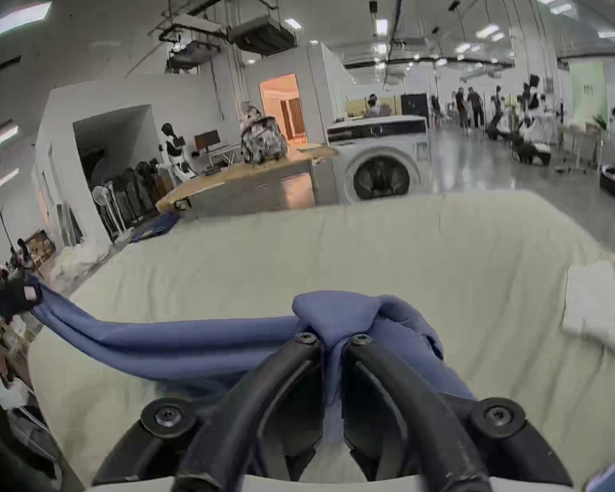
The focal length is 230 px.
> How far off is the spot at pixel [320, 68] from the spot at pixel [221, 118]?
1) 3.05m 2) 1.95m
1
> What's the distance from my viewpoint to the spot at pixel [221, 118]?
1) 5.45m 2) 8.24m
1
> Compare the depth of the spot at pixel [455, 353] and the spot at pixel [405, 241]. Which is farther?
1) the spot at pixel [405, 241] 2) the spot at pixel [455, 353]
1
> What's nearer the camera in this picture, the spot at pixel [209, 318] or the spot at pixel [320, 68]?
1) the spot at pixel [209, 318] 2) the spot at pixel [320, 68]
1
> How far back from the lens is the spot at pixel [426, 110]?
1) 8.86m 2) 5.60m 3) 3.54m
2
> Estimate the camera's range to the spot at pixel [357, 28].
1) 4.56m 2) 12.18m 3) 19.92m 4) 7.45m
1
